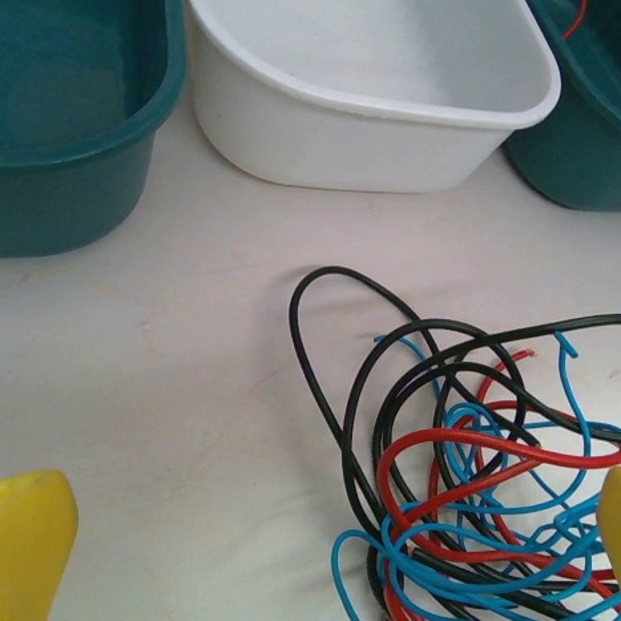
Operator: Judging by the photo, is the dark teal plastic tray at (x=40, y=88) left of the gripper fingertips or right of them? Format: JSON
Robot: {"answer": "left"}
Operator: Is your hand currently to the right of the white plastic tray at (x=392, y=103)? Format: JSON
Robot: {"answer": false}
